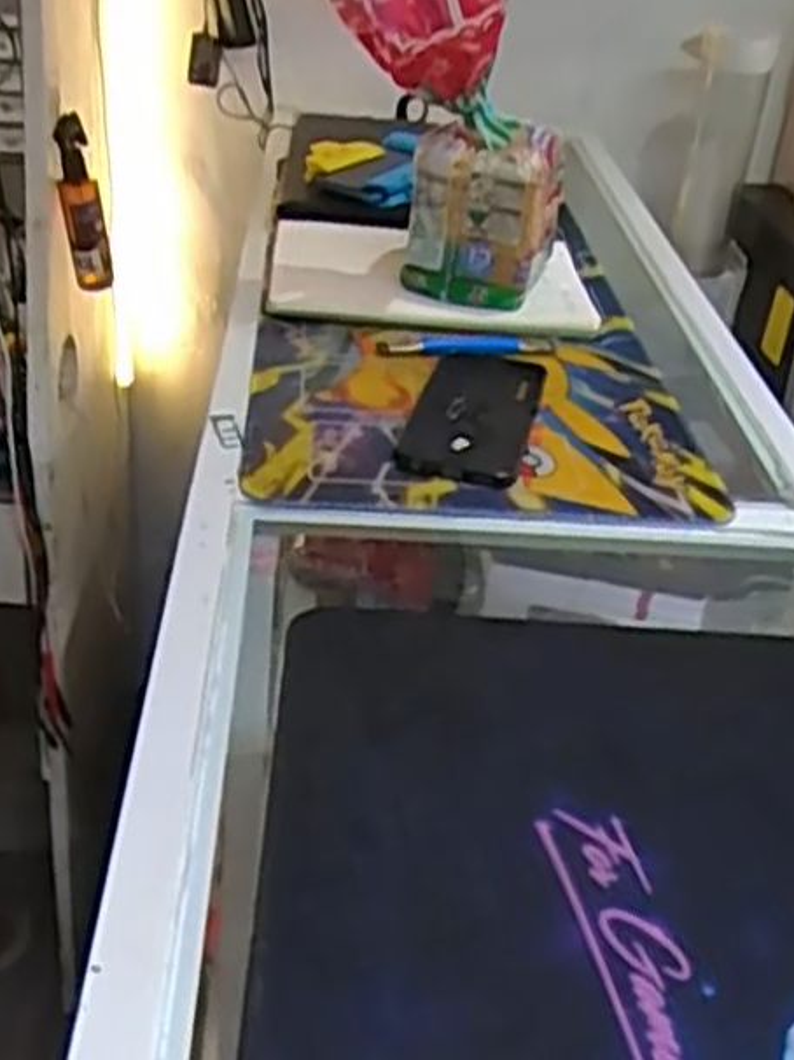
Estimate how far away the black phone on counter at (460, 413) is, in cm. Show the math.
Edge pixels: (488, 354), (452, 480)
Physical size ≈ 8.7 cm
Size in the image = sqrt((488 - 452)^2 + (480 - 354)^2) = 131 px
Focal length ≈ 1200 px
Distance = focal length * physical size / size in the image = 1200 * 8.7 / 131 = 79.7 cm
